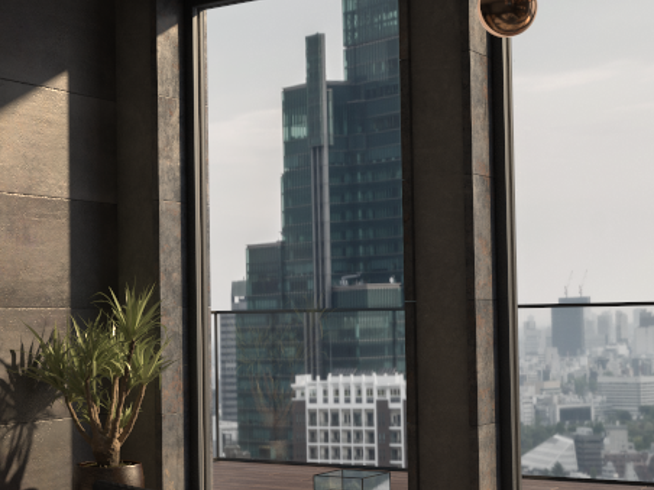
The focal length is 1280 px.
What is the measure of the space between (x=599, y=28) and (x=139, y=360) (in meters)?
2.83

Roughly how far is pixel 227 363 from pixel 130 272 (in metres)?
0.76

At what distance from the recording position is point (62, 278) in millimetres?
6919

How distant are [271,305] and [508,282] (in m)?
1.43

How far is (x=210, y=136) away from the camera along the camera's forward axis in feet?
24.1

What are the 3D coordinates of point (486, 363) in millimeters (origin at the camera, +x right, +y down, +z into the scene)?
(769, 574, 6203)

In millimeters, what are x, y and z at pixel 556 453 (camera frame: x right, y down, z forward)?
(1101, 1005, 6198)

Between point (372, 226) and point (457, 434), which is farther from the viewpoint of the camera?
point (372, 226)

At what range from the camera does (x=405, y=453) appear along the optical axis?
6.62 metres

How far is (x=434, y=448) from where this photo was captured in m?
6.24

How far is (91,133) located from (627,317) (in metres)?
3.11

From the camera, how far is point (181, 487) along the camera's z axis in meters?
7.19

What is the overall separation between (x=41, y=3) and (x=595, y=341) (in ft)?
11.2

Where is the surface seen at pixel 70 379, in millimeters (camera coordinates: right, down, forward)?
(-1336, 700, 6571)

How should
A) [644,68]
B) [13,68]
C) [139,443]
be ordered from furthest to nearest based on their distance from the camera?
1. [139,443]
2. [13,68]
3. [644,68]

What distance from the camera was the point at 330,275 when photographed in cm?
689

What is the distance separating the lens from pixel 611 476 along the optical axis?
606 centimetres

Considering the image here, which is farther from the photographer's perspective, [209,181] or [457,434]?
[209,181]

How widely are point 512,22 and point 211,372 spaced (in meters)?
3.71

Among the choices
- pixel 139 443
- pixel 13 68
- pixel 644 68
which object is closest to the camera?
pixel 644 68

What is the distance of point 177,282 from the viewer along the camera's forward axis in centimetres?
725

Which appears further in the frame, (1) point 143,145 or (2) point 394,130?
(1) point 143,145

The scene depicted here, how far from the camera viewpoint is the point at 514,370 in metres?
6.33
